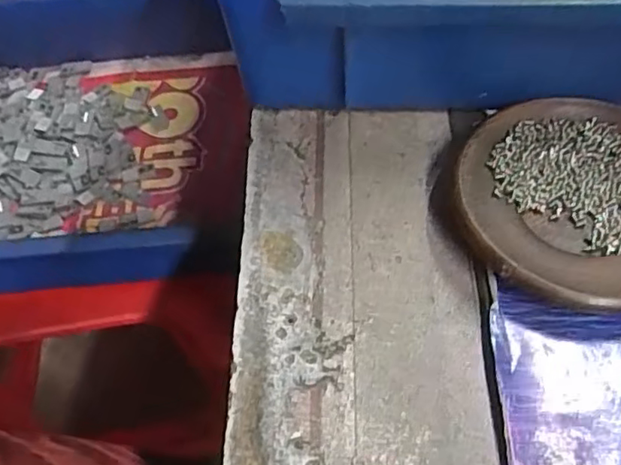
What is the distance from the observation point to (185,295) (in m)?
0.506

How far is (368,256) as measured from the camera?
26.5cm

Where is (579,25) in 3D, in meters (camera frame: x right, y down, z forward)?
(0.111, -0.086, 0.248)

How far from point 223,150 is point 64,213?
14.0 cm

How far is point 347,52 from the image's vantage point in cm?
26.8

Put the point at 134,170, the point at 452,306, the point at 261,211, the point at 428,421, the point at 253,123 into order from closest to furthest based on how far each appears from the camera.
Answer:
1. the point at 428,421
2. the point at 452,306
3. the point at 261,211
4. the point at 253,123
5. the point at 134,170

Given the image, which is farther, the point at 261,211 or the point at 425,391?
the point at 261,211

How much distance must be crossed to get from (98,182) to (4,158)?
87mm

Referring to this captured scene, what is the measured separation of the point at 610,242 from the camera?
0.252 m

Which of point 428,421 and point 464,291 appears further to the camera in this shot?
point 464,291

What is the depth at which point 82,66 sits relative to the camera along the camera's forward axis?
0.597m

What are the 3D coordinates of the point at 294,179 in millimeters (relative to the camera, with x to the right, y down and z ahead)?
(-8, -25, 290)

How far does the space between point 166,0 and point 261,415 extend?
44.0 centimetres

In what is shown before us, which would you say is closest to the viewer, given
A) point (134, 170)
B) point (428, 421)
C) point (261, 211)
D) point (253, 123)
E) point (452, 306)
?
point (428, 421)

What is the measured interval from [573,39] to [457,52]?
4.9 centimetres

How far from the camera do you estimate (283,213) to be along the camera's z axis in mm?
278

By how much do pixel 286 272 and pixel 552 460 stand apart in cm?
12.8

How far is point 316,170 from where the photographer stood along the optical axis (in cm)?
29.2

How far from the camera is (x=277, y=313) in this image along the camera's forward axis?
0.822 ft

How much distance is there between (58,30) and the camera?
0.599 m

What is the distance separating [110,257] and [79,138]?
0.176 meters

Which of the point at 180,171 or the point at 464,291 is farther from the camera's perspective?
the point at 180,171

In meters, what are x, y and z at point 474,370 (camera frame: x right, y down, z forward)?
(0.065, 0.054, 0.230)
